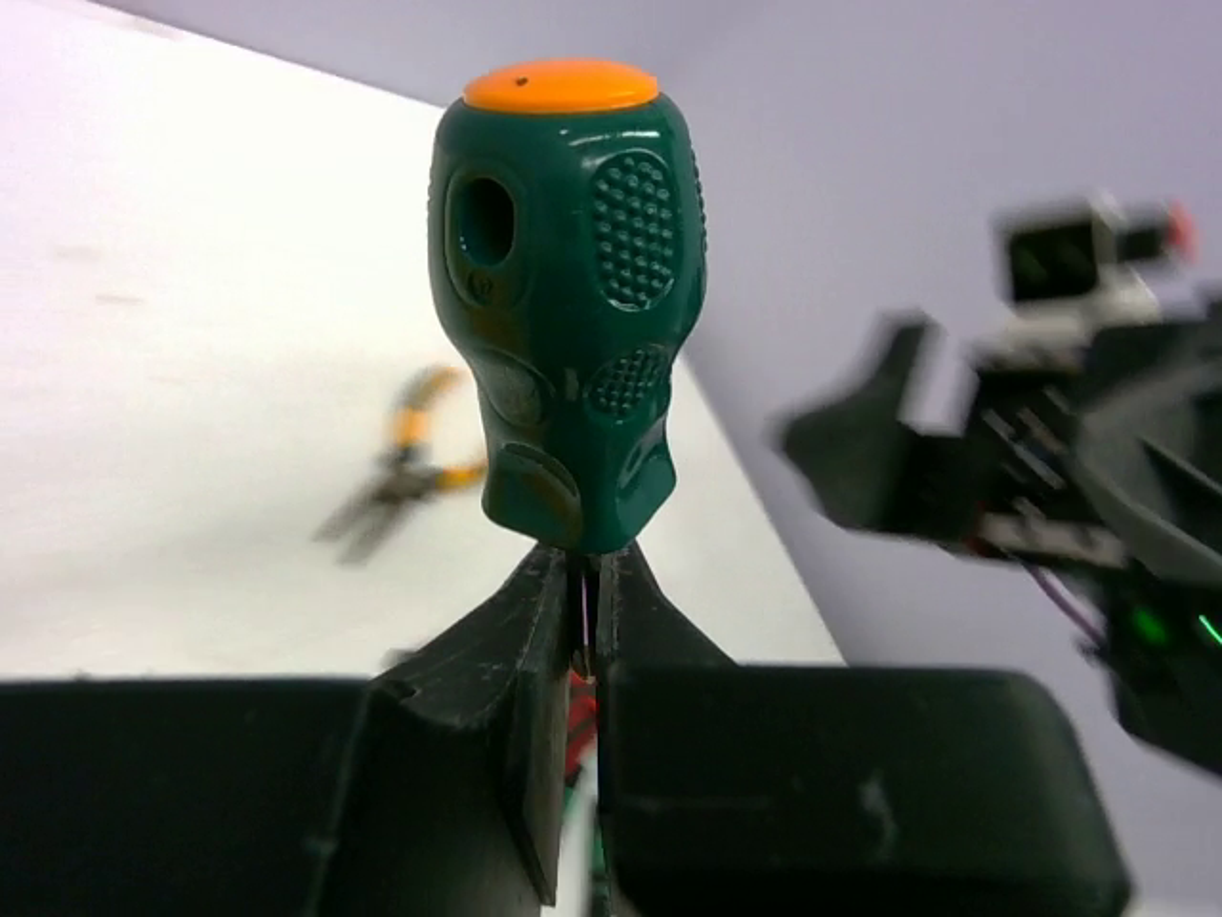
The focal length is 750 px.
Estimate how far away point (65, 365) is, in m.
0.32
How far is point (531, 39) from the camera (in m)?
0.63
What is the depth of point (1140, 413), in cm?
21.0
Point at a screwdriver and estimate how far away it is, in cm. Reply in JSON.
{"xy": [566, 201], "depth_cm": 9.2}
